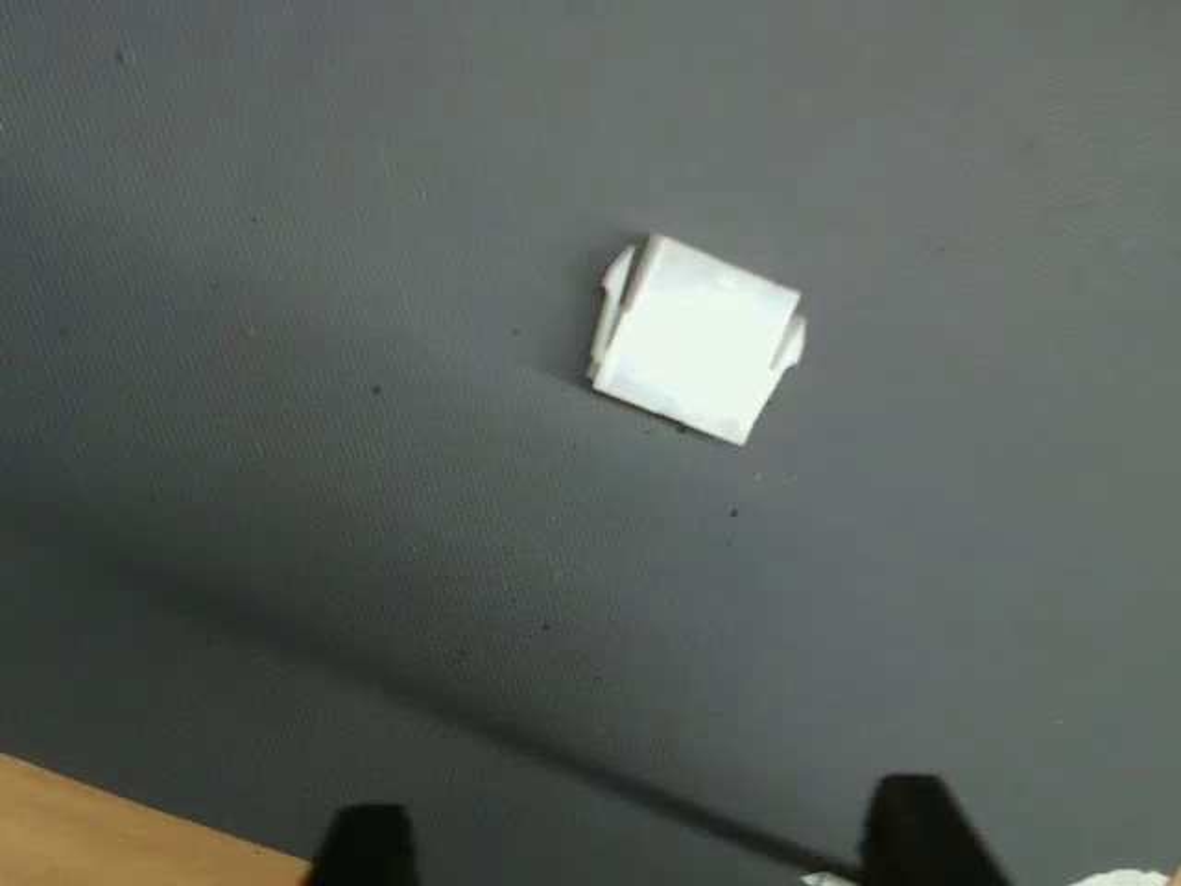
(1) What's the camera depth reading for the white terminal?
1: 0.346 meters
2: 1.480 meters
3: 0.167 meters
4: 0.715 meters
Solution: 3
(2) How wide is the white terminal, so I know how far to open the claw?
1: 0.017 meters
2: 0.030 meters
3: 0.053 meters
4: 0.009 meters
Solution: 2
